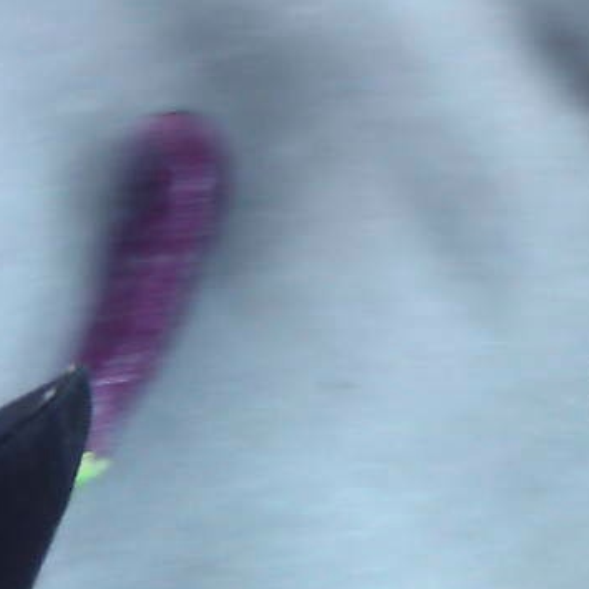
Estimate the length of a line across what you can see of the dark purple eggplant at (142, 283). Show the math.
Actual size ~ 3.7 cm
Endpoints: (104, 273), (187, 295)
Apparent size = sqrt((187 - 104)**2 + (295 - 273)**2) = 86 px
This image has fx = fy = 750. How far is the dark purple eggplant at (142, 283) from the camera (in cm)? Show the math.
Depth = focal length * actual size / apparent size = 750 * 3.7 / 86 = 32.3 cm
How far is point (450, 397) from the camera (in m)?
0.315
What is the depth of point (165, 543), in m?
0.306
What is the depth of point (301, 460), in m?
0.312
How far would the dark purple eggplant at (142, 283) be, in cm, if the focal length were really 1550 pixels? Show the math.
Depth = focal length * actual size / apparent size = 1550 * 3.7 / 86 = 66.7 cm
